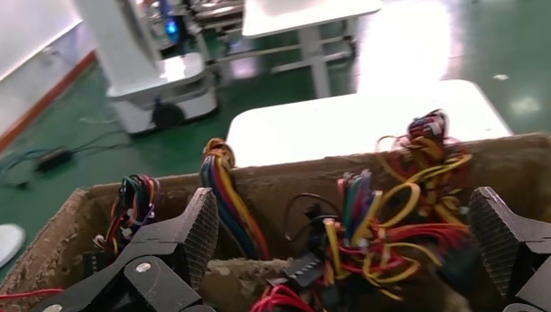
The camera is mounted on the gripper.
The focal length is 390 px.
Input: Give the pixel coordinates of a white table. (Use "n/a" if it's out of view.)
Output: [363, 123]
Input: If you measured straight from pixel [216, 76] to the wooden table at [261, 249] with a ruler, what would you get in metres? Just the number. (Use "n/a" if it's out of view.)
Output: n/a
